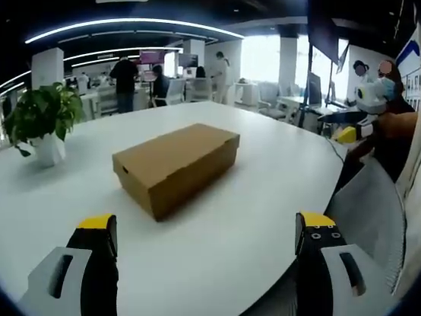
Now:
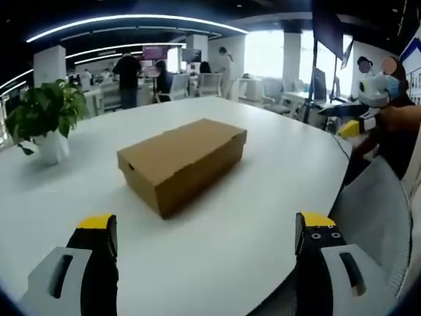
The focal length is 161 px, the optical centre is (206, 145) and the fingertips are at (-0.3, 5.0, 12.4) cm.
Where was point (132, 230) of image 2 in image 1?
[129, 231]
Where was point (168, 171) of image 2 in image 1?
[161, 175]
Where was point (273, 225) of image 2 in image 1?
[267, 228]
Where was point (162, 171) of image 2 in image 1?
[156, 174]
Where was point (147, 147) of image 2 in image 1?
[141, 150]
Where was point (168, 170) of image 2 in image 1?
[161, 173]
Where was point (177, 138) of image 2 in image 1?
[171, 142]
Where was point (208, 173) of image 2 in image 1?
[201, 177]
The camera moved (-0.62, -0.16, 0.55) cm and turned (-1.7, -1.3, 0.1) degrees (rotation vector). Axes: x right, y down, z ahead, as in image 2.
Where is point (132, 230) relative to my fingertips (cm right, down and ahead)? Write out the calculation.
Match in image 1: (129, 231)
Lens distortion: too large to triangulate
Estimated depth ≈ 24.2 cm
Right of the camera ≈ -13.5 cm
Down from the camera ≈ 15.6 cm
Offset = (right, down, depth) - fingertips = (-13.5, 15.6, 24.2) - (-0.3, 5.0, 12.4) = (-13.2, 10.6, 11.8) cm
Is that point where the fingertips would close? no
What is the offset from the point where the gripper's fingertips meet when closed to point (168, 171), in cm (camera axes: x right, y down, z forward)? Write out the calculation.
Match in image 1: (161, 175)
Lens distortion: small
Without the rotation = (161, 175) rotated by (1.7, 1.3, -0.1) degrees = (165, 170)
Parallax in x = 165 - 168 = -3 px, too small to triangulate
Estimated depth ≈ 26.2 cm
Right of the camera ≈ -6.4 cm
Down from the camera ≈ 4.4 cm
Offset = (right, down, depth) - fingertips = (-6.4, 4.4, 26.2) - (-0.3, 5.0, 12.4) = (-6.1, -0.6, 13.8) cm
Is that point where the fingertips would close? no
